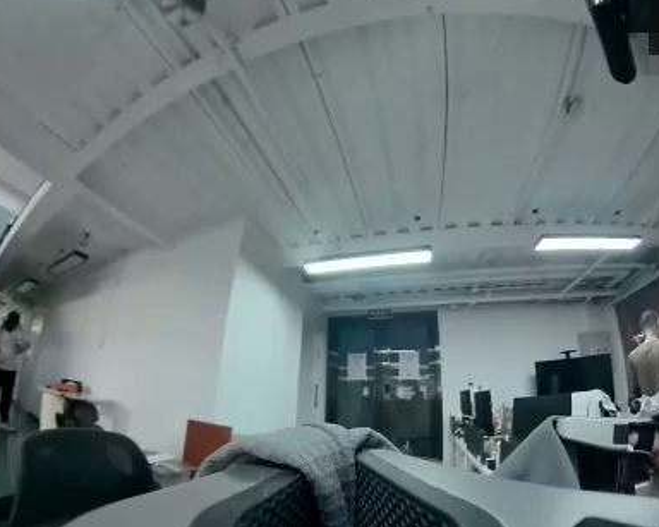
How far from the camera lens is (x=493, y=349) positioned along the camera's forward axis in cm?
353.2

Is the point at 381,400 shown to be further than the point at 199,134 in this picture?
Yes

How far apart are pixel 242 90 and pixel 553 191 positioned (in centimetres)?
256.4

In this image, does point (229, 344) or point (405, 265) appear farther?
point (405, 265)

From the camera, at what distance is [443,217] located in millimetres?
2467

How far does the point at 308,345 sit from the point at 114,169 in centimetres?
329.8

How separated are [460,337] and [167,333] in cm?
403.8

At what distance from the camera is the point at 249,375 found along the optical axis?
2.12 metres

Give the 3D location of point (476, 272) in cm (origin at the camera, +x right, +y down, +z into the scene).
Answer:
(181.7, 5.0, 299.5)

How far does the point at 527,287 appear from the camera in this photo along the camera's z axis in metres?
3.40

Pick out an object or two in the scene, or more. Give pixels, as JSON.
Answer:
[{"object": "grey clothing", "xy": [335, 505]}]

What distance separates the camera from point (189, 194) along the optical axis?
7.510 ft

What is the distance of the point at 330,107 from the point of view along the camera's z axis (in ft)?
5.27

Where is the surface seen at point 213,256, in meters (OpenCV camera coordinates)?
(-1.094, -0.092, 2.387)

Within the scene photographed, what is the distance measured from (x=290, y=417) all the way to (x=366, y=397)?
1573mm

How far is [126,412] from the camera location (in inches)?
74.15

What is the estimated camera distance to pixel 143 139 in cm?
172.7

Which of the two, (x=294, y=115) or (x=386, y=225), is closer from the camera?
(x=294, y=115)
